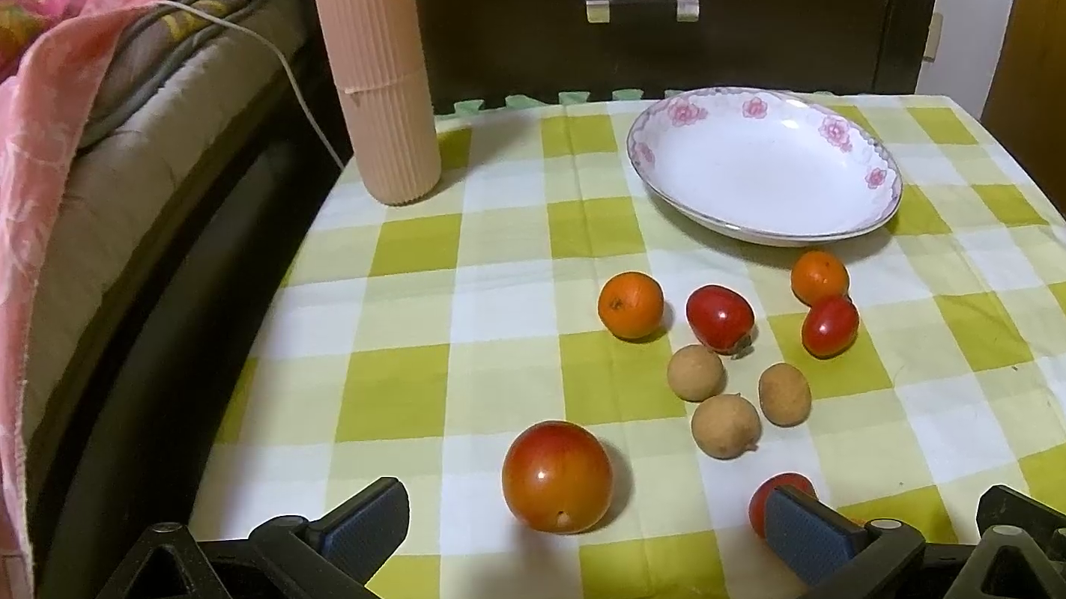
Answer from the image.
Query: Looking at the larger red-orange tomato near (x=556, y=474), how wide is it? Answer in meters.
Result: About 0.04 meters.
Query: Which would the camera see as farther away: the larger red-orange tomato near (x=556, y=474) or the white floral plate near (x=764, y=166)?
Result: Probably the white floral plate.
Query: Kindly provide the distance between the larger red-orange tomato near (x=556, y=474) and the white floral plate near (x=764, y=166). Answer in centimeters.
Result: About 28 centimeters apart.
